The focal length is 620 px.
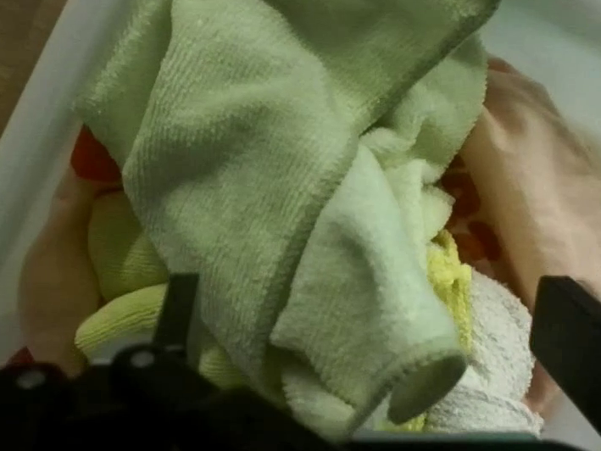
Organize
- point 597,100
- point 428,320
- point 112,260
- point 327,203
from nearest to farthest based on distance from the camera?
1. point 428,320
2. point 327,203
3. point 112,260
4. point 597,100

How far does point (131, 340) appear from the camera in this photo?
25.0 cm

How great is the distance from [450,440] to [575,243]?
0.183 meters

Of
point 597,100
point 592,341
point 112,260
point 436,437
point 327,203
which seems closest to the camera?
point 436,437

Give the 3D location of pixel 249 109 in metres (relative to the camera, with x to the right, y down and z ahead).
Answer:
(-0.017, -0.039, 0.206)

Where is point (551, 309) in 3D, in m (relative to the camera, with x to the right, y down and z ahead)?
(0.061, 0.020, 0.157)

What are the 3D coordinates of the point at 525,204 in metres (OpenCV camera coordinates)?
(0.089, -0.008, 0.255)

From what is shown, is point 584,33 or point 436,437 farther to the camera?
point 584,33

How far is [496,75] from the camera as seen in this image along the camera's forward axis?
266 mm

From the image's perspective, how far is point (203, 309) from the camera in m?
0.218

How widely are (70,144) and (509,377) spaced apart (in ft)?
0.615

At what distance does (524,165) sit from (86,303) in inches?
7.55

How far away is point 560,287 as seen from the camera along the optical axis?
0.153m

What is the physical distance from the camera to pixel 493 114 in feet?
0.853

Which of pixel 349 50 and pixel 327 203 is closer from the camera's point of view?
pixel 327 203

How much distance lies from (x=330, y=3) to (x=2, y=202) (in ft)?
0.467

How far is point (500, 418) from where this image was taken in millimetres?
225

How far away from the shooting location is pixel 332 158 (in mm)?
198

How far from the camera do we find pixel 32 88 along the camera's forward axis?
215 mm

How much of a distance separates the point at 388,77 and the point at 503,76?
0.190 feet

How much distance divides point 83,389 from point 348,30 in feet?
0.575

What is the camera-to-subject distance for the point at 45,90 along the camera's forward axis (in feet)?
0.707

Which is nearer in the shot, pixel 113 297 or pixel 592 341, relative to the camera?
pixel 592 341
